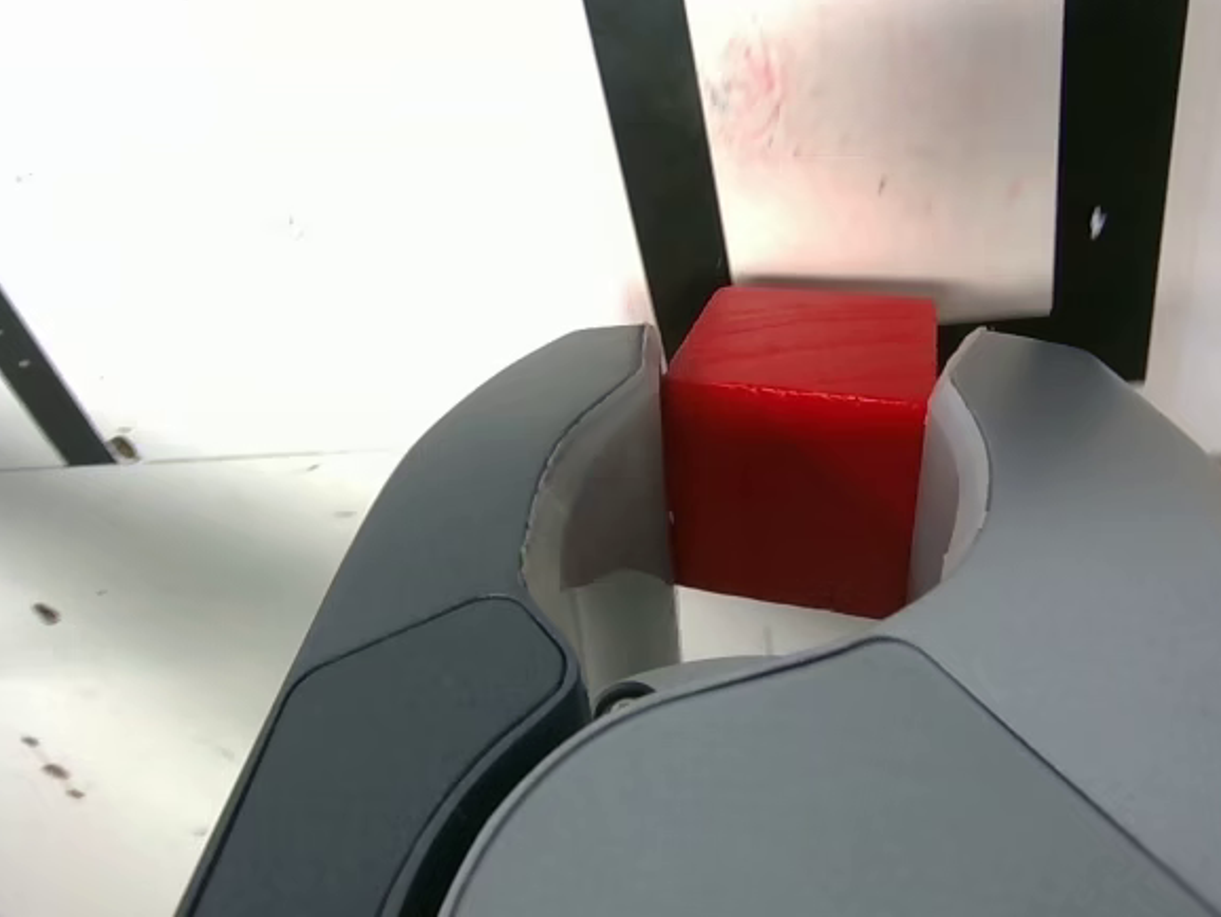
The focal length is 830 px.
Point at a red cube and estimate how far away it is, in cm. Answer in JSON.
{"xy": [797, 448], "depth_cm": 12.0}
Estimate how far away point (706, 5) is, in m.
0.14
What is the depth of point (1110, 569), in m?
0.07
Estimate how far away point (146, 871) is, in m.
0.40
